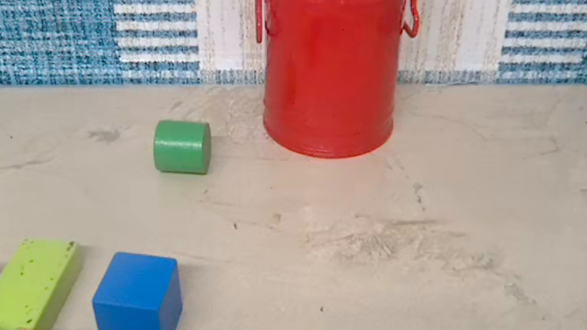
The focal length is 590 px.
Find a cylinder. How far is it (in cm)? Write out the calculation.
Location: (331, 16)
Edges: (267, 58), (398, 54)
Span in the image = sqrt((398 - 267)^2 + (58 - 54)^2) = 131 px
True span: about 8.2 cm
Distance from the camera = focal length * true span / span in the image = 590 * 8.2 / 131 = 36.9 cm
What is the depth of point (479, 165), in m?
0.384
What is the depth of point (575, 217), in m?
0.342
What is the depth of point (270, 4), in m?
0.365
